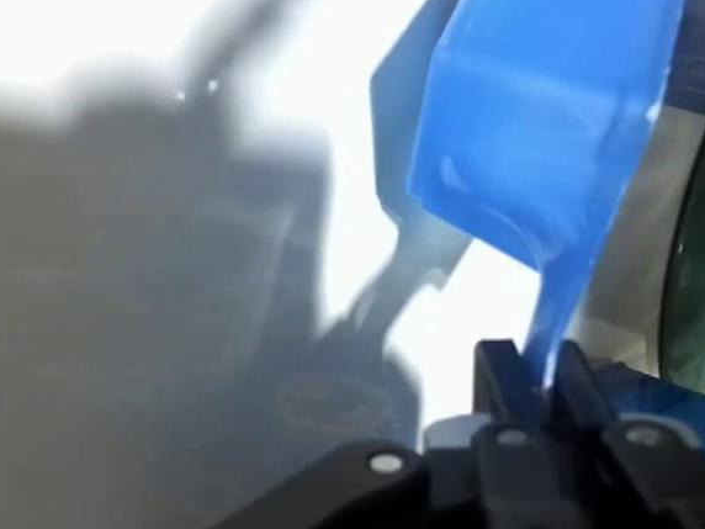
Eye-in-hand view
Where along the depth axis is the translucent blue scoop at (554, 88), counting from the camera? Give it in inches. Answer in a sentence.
Seen from the camera, the translucent blue scoop at (554, 88) lies at a depth of 6.2 inches.
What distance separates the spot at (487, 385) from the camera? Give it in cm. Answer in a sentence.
The distance between the lens and the spot at (487, 385) is 15.4 centimetres.
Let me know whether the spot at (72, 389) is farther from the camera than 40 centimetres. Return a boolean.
false
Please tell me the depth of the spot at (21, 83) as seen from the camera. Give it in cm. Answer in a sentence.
The distance between the lens and the spot at (21, 83) is 14.4 centimetres.
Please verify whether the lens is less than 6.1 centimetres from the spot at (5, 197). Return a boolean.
false
